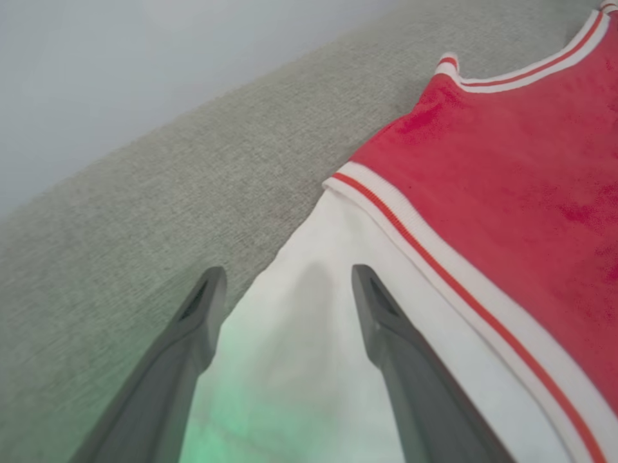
<question>Which is closer to where the photo was taken from, the spot at pixel x=340, y=319 or the spot at pixel x=449, y=58?</question>
<answer>The spot at pixel x=340, y=319</answer>
<question>What's the camera's distance to the spot at pixel x=483, y=188? Roughly is fine. Write numbers in words.</question>
<answer>Fifteen centimetres</answer>
<question>How far back from the lens is the spot at pixel x=132, y=160? Roughly is fine. Write numbers in words.</question>
<answer>Fifteen centimetres</answer>
<question>What distance separates the spot at pixel x=60, y=229 from the camera? Roughly is fine. Write numbers in words.</question>
<answer>Thirteen centimetres</answer>
